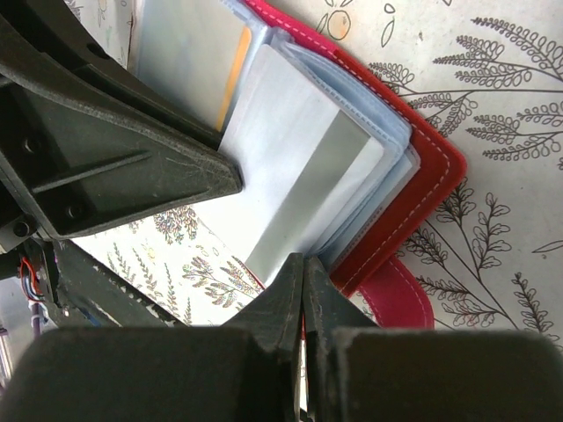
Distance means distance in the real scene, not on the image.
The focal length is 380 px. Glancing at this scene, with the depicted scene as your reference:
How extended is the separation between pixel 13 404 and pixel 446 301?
0.117 m

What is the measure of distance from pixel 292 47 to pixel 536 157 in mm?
79

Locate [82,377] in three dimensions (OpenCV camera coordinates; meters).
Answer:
(-0.016, 0.014, 0.032)

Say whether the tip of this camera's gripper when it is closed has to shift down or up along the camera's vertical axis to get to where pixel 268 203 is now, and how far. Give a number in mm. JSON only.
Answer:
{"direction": "up", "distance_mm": 23}

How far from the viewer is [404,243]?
12.6cm

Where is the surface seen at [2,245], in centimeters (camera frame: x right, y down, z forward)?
(-11.0, 1.4, 15.7)

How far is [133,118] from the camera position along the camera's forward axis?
0.460 ft

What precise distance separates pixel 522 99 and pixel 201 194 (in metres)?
0.112

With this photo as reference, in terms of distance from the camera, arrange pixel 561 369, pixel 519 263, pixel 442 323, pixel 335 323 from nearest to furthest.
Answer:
pixel 561 369, pixel 335 323, pixel 519 263, pixel 442 323

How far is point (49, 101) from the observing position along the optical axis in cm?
14.1

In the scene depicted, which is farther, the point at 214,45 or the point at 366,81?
the point at 214,45

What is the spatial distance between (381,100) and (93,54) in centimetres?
12.3

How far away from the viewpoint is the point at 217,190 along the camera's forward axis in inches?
5.90

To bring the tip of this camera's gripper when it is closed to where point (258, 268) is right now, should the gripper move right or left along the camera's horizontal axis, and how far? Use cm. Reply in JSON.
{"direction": "left", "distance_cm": 1.9}

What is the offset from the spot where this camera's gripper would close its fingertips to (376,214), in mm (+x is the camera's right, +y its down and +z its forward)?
(22, -19, -27)

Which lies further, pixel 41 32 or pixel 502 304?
pixel 41 32

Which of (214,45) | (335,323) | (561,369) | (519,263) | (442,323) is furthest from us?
(214,45)

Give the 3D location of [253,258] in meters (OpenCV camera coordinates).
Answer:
(-0.011, 0.020, 0.164)

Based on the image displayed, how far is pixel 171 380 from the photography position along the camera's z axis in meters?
0.031

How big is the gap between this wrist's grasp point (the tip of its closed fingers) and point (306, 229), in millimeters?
17

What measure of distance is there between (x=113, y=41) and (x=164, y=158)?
5.04 inches

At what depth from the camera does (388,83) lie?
118 mm

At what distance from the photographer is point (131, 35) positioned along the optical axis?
20.6cm

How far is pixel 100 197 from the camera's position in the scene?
160 millimetres

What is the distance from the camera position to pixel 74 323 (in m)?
0.393

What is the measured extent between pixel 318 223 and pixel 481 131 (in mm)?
59

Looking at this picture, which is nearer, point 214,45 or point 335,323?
point 335,323
